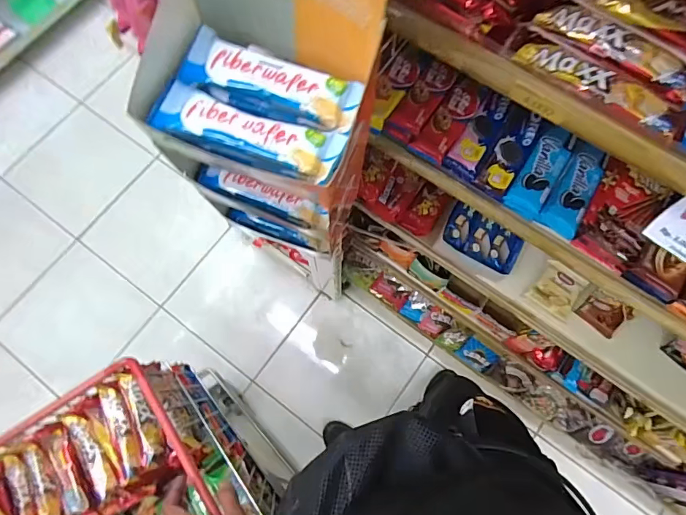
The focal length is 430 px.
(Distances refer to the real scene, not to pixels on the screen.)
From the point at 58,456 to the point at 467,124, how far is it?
778mm

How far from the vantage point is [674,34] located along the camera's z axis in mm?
406

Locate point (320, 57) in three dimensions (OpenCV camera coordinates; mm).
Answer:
(-18, -159, 344)

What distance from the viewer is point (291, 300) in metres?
1.420

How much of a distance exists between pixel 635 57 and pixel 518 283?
1.503 feet

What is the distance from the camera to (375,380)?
1362mm

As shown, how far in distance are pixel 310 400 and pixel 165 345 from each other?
0.488 m

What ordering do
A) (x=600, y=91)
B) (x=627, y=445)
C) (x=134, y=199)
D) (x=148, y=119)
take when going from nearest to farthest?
(x=148, y=119)
(x=600, y=91)
(x=627, y=445)
(x=134, y=199)

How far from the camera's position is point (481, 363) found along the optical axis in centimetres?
118.7

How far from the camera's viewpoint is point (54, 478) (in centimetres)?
65.0

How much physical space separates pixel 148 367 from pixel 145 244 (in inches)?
37.13

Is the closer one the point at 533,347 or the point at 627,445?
the point at 533,347

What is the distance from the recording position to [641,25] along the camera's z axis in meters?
0.414

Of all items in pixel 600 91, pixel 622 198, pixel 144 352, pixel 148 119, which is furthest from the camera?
pixel 144 352

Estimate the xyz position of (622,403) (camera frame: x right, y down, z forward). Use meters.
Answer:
(0.561, 0.293, 0.869)

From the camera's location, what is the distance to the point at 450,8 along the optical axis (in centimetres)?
40.1

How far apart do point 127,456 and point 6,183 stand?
1401 millimetres

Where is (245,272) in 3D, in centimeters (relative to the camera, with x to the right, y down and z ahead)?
(-32.5, 5.0, 143.5)

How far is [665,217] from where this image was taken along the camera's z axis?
0.392 metres

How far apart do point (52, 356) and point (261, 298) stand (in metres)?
0.734

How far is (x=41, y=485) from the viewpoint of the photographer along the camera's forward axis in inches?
25.39

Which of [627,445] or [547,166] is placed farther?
[627,445]

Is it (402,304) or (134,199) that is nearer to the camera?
(402,304)
